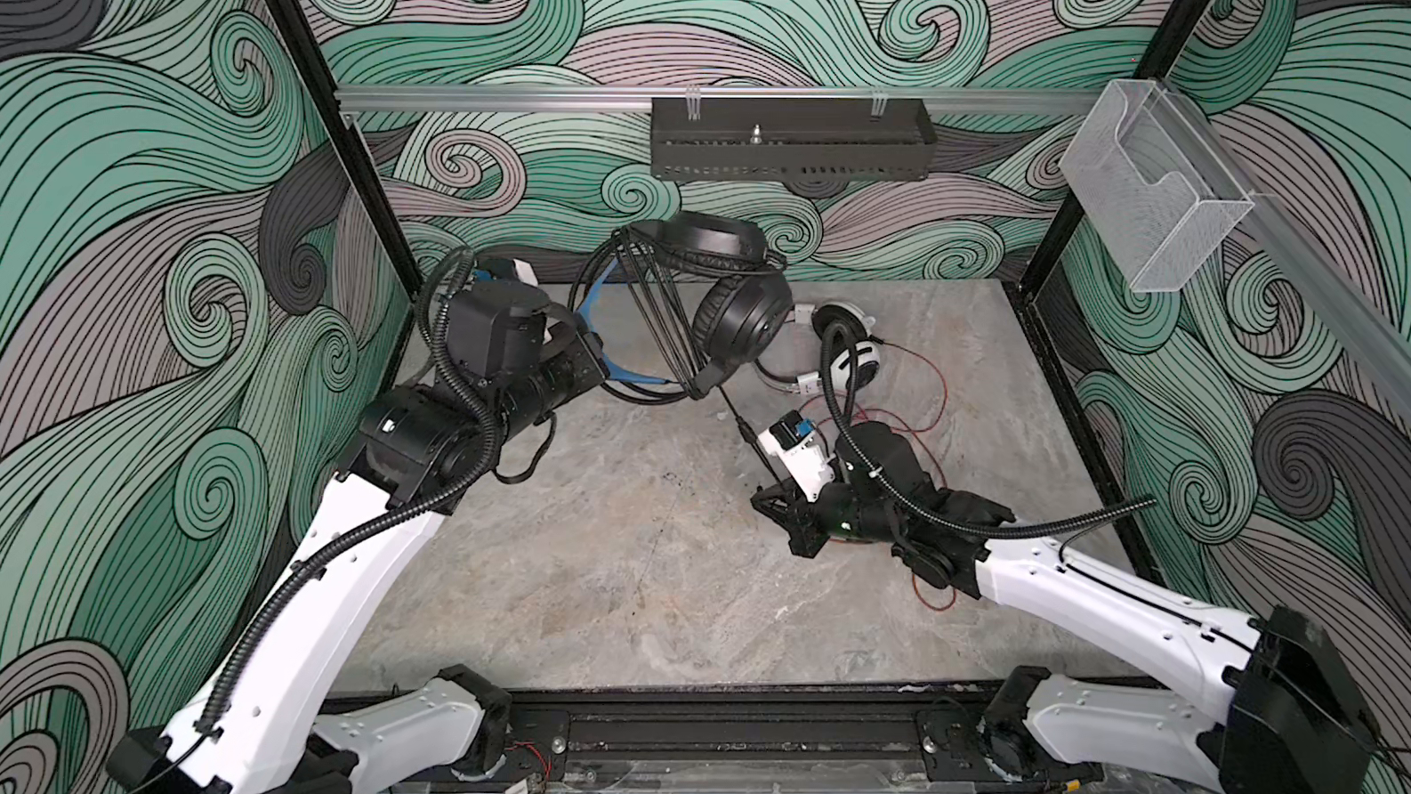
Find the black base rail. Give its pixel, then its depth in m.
(960, 723), 0.762 m
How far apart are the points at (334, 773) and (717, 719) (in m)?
0.471
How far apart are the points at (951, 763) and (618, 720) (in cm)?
38.6
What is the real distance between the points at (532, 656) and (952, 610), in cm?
55.1
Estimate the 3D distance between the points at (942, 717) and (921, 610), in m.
0.129
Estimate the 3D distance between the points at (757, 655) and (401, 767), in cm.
42.7
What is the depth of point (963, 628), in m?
0.842
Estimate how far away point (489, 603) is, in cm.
86.0
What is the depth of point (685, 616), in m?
0.851
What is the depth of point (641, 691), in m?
0.817
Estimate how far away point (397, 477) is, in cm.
41.4
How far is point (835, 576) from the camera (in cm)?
88.8
